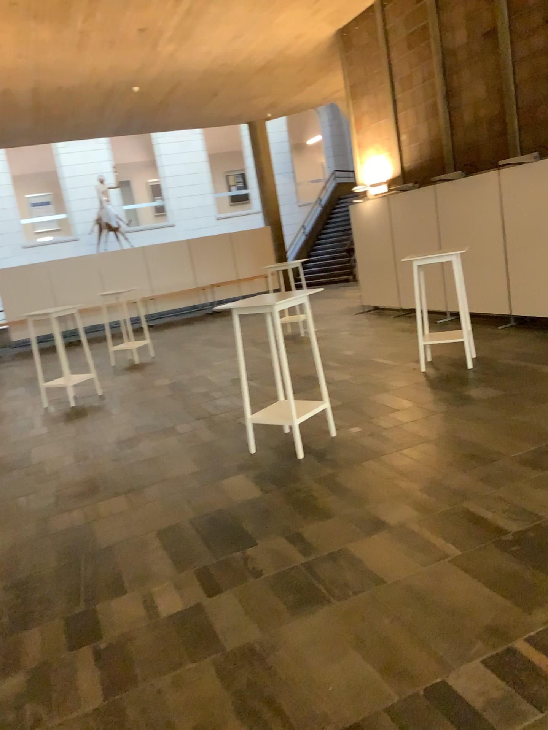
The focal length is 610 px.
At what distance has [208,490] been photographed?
13.5ft

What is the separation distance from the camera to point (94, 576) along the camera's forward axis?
3.23 m

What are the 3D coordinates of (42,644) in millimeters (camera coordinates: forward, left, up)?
(2727, 1032, -1291)

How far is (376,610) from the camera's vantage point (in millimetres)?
2547

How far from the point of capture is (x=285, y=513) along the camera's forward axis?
11.8ft

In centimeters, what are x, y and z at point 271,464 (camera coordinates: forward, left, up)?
(439, 1, -78)

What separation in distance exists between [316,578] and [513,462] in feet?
5.25

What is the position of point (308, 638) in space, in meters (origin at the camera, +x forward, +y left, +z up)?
(2.44, -0.14, -1.13)

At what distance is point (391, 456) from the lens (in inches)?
164

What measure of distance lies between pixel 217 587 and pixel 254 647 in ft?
1.68

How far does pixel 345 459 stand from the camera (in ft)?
13.9

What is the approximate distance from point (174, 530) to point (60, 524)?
87 cm

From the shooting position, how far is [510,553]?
9.13ft

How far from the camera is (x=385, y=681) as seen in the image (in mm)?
2150

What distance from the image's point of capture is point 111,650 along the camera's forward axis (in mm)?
2594

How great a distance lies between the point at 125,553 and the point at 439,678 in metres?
1.92

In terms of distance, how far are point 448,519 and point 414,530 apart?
202mm
